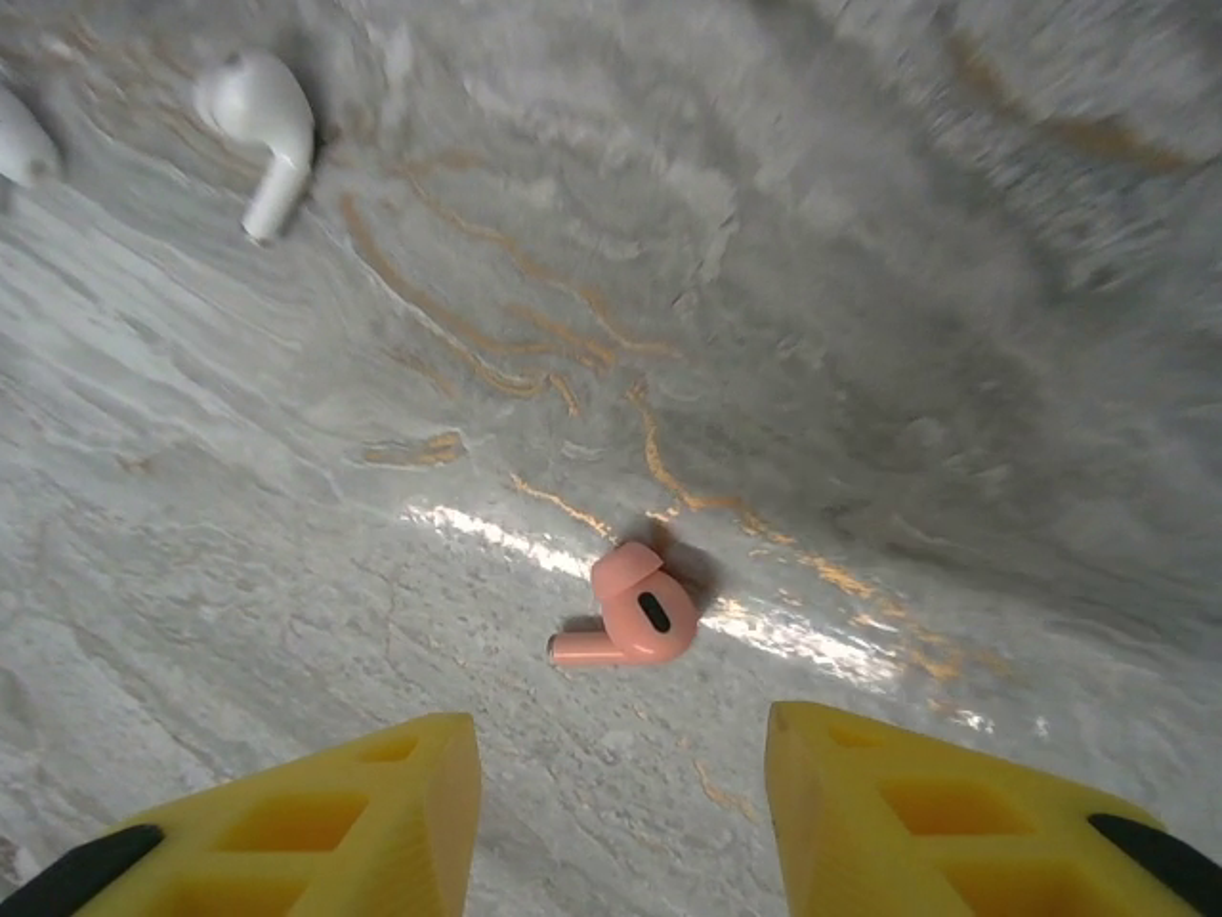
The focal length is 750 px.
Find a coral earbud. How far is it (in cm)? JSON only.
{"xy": [631, 616], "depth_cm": 12.4}
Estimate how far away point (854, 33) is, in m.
0.104
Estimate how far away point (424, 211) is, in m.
0.135
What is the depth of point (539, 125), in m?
0.123
